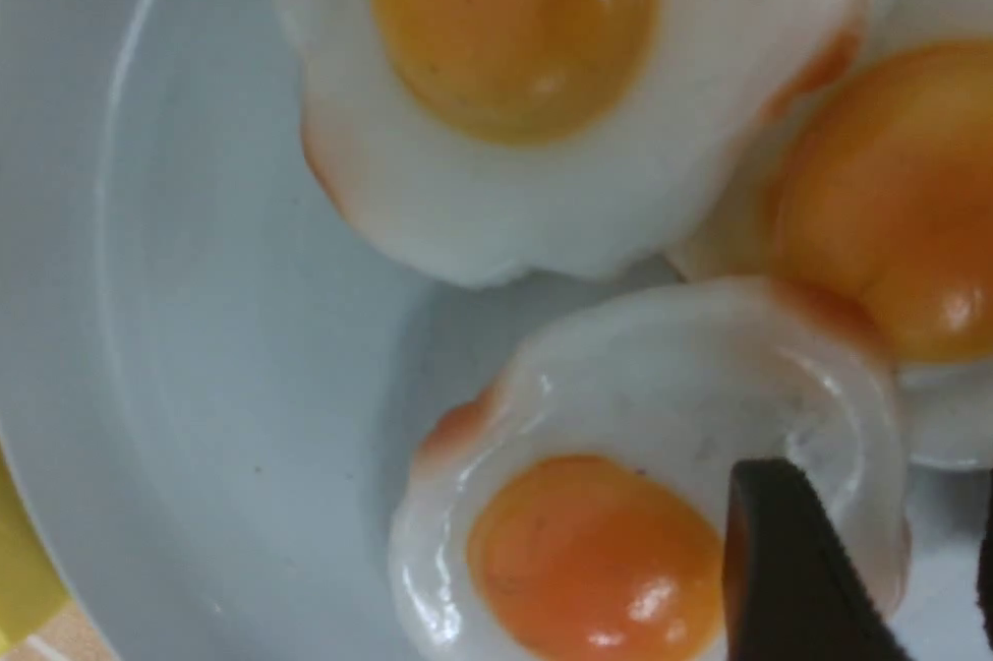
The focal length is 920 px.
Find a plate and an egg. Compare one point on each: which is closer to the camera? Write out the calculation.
Plate: at (226, 364), depth ~ 14.9 cm
Egg: at (561, 520), depth ~ 12.3 cm
Depths: 12.3 < 14.9
Answer: egg
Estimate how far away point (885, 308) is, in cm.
11.2
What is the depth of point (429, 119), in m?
0.123
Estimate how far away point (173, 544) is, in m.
0.154
